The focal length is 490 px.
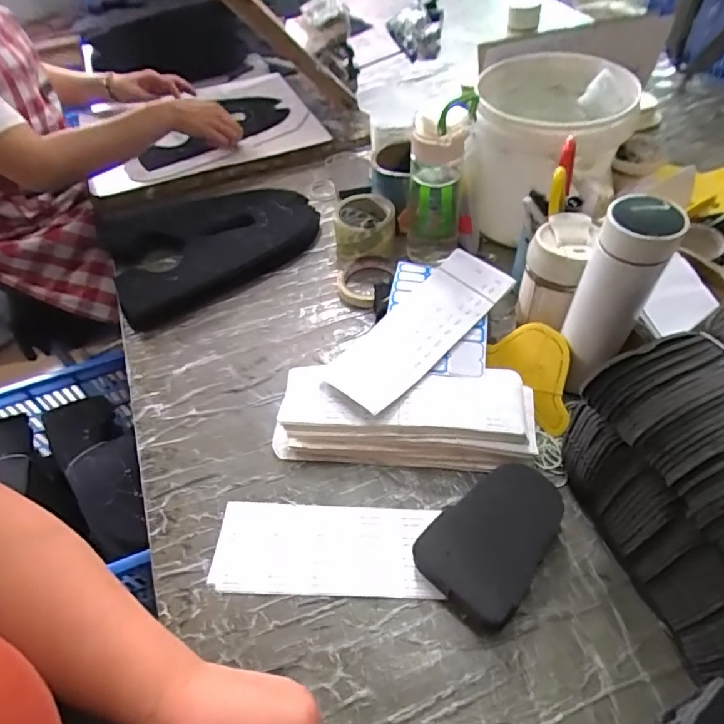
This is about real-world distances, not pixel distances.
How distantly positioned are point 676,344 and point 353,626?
1.186 ft

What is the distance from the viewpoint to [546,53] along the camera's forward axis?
2.364 ft

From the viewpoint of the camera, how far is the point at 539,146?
61.1 cm

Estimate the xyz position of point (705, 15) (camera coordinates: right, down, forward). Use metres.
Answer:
(0.567, -0.572, 0.825)

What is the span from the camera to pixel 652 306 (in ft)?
1.823

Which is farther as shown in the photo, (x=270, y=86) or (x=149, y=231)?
(x=270, y=86)

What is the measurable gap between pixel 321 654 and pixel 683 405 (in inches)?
14.04

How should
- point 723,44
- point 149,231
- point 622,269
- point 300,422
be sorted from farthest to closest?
point 723,44 → point 149,231 → point 300,422 → point 622,269

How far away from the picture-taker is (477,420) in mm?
504

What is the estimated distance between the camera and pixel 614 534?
1.492 feet

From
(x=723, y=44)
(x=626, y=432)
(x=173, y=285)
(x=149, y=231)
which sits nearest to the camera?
(x=626, y=432)

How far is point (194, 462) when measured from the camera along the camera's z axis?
0.552 metres

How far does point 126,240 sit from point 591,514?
772 millimetres

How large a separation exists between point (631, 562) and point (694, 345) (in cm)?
20.3

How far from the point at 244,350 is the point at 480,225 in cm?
41.7

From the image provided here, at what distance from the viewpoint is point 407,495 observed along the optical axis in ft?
1.697

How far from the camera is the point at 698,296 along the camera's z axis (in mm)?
559

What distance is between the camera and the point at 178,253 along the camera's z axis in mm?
781

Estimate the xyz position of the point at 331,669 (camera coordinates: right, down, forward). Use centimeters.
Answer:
(-2.6, 26.4, 42.1)

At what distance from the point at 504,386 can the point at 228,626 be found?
35.9 centimetres

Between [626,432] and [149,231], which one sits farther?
[149,231]

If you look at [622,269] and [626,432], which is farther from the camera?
[622,269]

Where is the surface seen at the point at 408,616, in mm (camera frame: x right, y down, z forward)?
(43, 230, 443)
